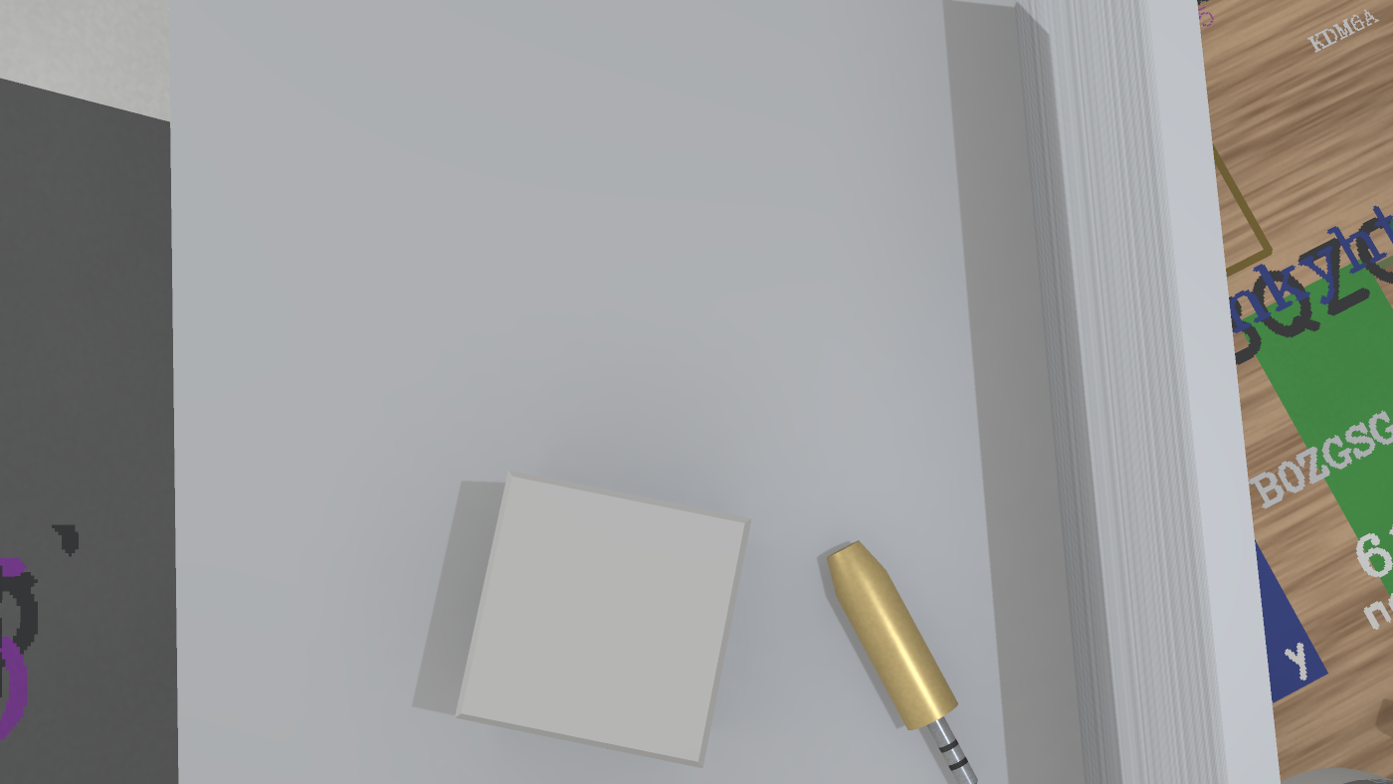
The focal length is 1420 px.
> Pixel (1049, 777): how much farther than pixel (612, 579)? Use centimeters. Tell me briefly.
Something like 3.6 cm.
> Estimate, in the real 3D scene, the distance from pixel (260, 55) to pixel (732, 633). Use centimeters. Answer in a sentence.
It comes to 14.3 cm.
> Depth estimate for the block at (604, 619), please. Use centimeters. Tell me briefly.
Maybe 22.4 cm.
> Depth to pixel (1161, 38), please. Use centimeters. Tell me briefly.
Roughly 20.3 cm from the viewpoint.
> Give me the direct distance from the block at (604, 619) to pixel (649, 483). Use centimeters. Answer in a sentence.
It's about 4.7 cm.
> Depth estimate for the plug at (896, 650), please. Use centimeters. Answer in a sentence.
The depth is 25.3 cm.
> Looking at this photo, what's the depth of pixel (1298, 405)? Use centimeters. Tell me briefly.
27.2 cm.
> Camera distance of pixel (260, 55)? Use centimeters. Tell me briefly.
Roughly 27.6 cm.
